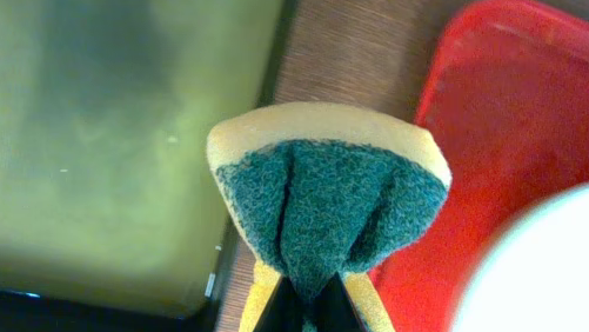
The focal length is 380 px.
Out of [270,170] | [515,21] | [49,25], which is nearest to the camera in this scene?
[270,170]

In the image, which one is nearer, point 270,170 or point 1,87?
point 270,170

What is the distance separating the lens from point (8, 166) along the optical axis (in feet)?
0.687

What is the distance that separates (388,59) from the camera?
0.761ft

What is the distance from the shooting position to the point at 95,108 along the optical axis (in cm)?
21.2

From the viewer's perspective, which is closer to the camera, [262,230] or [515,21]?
[262,230]

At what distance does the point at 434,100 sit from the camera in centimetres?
23.4

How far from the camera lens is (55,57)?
207mm

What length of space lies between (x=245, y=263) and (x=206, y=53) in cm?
12.4

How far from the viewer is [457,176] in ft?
0.794

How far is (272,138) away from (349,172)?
0.057 feet

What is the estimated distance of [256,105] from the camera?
0.221 metres

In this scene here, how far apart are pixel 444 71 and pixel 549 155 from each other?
0.097 meters

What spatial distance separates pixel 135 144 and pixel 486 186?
0.218 m

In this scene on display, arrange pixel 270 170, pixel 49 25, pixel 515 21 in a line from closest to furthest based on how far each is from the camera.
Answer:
pixel 270 170
pixel 49 25
pixel 515 21

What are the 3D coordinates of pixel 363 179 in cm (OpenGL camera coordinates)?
(1.4, -0.3, -7.8)

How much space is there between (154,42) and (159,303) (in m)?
0.148

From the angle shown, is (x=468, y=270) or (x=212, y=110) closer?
(x=212, y=110)

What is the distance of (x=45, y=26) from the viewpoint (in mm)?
204

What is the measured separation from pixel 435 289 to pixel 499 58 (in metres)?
0.156

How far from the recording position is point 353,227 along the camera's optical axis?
3.21 inches

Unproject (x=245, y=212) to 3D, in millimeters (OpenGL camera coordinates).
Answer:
(-10, -10, -81)

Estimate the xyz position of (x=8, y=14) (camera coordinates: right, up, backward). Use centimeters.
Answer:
(-14.8, 7.9, -20.2)
